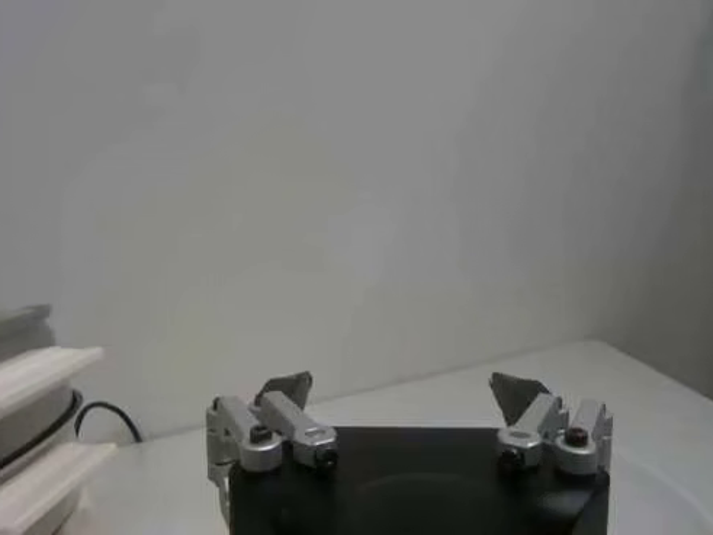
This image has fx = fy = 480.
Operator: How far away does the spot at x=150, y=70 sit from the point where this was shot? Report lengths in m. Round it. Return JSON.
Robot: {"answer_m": 0.59}
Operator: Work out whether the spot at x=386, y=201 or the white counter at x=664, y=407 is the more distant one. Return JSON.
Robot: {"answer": "spot at x=386, y=201"}
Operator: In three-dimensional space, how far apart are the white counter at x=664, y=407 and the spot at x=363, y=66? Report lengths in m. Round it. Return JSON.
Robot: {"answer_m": 0.49}
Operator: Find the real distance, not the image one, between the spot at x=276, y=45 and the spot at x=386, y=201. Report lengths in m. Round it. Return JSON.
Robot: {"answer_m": 0.23}
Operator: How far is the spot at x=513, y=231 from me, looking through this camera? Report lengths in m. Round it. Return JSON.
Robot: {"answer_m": 0.60}
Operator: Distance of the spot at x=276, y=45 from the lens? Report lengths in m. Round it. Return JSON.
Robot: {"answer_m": 0.58}
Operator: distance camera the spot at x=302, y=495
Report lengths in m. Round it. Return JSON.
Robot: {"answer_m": 0.13}
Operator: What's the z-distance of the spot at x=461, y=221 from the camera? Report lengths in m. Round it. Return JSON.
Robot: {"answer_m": 0.60}
